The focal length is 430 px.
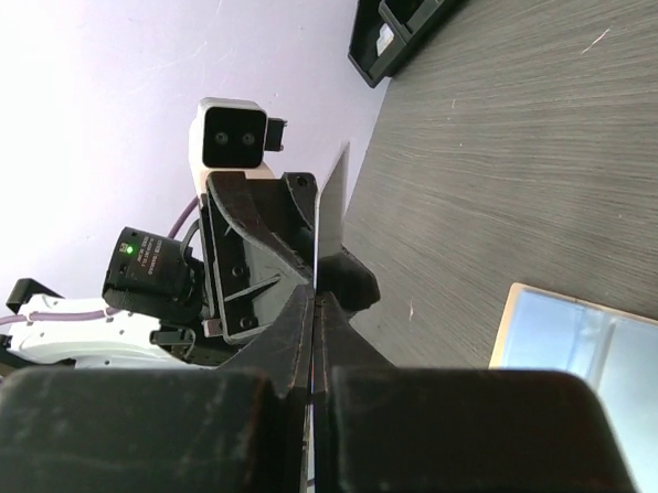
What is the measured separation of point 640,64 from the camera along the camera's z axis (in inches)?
11.07

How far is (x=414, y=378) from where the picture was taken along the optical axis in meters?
0.034

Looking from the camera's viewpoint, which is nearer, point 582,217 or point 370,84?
point 582,217

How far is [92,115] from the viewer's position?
67.7 cm

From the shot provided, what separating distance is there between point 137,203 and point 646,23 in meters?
0.699

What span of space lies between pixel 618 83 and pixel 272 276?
269 mm

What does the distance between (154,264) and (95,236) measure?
50.7 cm

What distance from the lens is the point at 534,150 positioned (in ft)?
1.159

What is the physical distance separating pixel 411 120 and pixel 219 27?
356 millimetres

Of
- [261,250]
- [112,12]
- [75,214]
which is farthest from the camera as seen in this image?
[75,214]

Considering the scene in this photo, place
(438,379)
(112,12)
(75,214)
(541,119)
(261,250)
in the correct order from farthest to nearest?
(75,214)
(112,12)
(541,119)
(261,250)
(438,379)

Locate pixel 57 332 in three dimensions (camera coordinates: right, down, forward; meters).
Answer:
(-0.261, 0.083, 0.409)

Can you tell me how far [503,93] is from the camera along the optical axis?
0.411 meters

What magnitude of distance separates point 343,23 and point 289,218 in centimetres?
60.3

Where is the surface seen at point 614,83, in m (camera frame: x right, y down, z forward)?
(0.195, -0.112, 0.296)

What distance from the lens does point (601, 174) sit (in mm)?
288

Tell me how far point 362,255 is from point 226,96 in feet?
1.164

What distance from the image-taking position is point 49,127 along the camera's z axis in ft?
2.178

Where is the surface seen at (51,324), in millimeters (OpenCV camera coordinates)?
(-272, 77, 414)

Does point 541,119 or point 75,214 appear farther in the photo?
point 75,214

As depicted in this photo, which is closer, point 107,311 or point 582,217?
point 582,217

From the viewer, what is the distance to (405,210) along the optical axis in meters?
0.545

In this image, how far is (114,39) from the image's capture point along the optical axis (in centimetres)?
65.8
